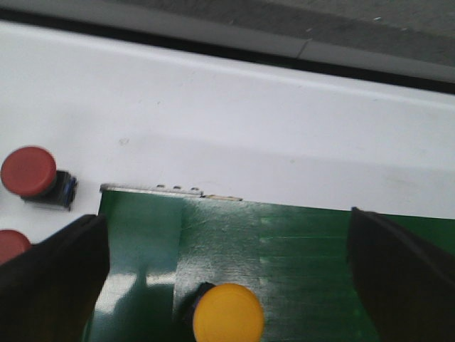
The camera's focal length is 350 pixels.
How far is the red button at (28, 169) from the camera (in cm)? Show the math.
Real span ≈ 3.7 cm
Endpoints: (28, 147), (28, 196)
Apparent span = 196 − 147 = 49 px
Depth = focal length × real span ÷ apparent span = 350 × 3.7 ÷ 49 = 26.4 cm
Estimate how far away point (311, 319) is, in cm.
26.1
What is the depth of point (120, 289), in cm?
24.7
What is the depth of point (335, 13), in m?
0.332
